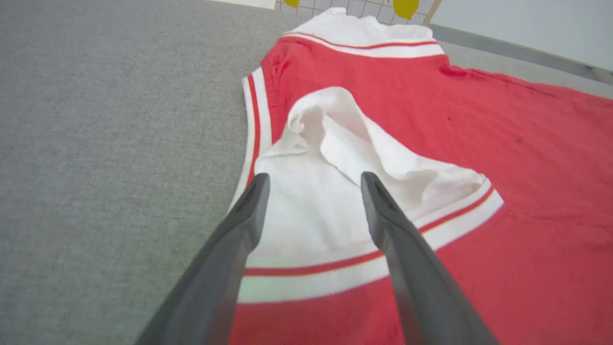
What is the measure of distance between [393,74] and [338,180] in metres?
0.125

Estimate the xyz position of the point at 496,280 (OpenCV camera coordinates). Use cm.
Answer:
(10.7, 6.5, 12.5)

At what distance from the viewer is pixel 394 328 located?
10.6 cm

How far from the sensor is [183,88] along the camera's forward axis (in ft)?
0.537

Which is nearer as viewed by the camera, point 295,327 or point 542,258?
point 295,327

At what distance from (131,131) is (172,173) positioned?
1.64 inches

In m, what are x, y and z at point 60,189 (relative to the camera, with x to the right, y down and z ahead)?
(-0.130, 0.014, 0.118)

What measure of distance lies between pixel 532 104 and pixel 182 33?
337mm

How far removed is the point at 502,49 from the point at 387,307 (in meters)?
1.278

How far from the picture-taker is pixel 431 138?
173 mm

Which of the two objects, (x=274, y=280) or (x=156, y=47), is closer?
(x=274, y=280)

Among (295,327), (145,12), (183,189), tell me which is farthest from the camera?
(145,12)

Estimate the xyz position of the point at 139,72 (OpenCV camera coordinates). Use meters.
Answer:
(-0.121, -0.067, 0.166)

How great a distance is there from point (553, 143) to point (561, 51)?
1247mm

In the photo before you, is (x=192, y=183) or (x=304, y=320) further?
(x=192, y=183)

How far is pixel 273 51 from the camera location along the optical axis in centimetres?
18.4

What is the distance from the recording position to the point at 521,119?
8.15 inches

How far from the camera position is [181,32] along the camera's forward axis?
0.199 m

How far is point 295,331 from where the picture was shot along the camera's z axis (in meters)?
0.103

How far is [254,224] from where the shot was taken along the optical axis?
3.25 inches

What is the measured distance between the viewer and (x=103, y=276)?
10.3 centimetres

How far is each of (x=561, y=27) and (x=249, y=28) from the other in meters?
1.307

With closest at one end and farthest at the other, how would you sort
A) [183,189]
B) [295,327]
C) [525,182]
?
1. [295,327]
2. [183,189]
3. [525,182]
